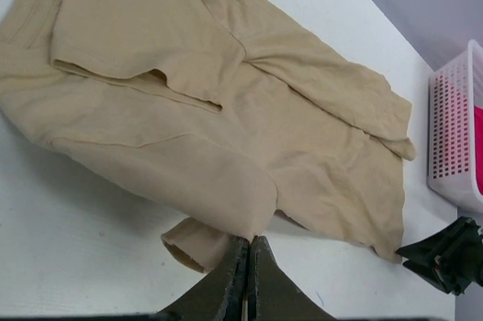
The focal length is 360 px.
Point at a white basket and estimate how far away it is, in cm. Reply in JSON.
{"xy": [469, 82], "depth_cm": 69.6}
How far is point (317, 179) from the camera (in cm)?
48.9
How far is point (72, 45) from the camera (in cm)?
30.3
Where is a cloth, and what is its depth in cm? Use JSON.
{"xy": [161, 74], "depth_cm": 35.9}
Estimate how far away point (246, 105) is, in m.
0.430
